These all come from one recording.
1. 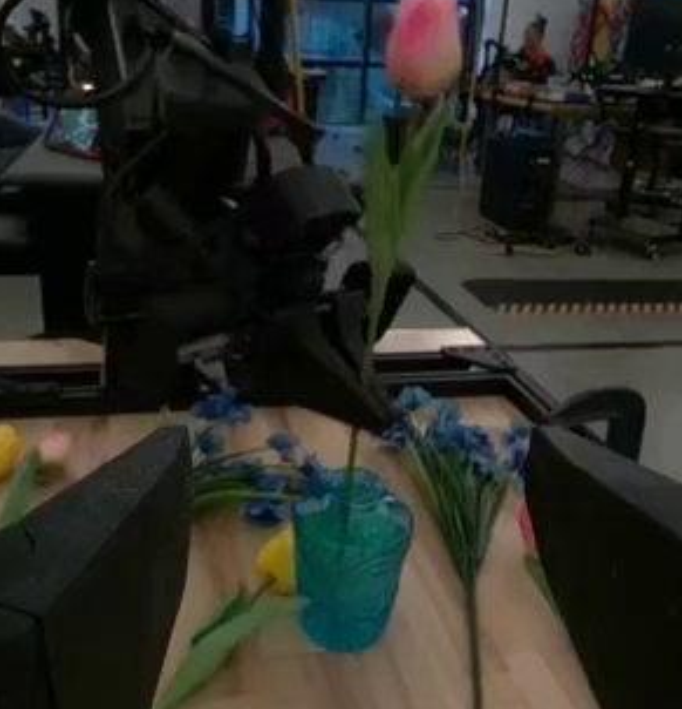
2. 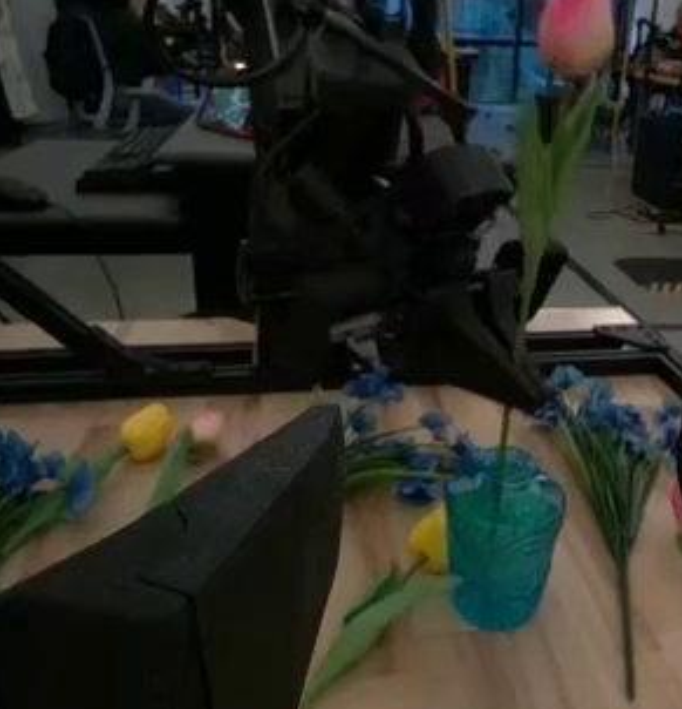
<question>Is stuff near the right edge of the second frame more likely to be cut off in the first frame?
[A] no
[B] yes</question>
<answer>A</answer>
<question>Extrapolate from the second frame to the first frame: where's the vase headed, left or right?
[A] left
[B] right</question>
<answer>A</answer>
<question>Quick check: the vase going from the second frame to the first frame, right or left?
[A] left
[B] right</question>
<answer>A</answer>
